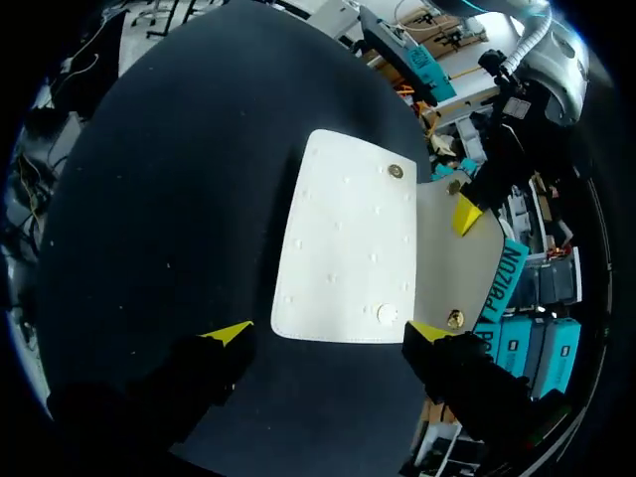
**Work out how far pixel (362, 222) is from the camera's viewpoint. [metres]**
I'd say 0.191 metres.

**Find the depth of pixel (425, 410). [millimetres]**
I'd say 681 millimetres.

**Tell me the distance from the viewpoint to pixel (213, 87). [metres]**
Approximately 0.171 metres.

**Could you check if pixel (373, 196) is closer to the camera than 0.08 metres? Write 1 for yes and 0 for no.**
0

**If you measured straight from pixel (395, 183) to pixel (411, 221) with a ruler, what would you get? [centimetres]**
It comes to 4.4 centimetres.

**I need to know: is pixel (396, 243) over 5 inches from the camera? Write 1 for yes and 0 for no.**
1

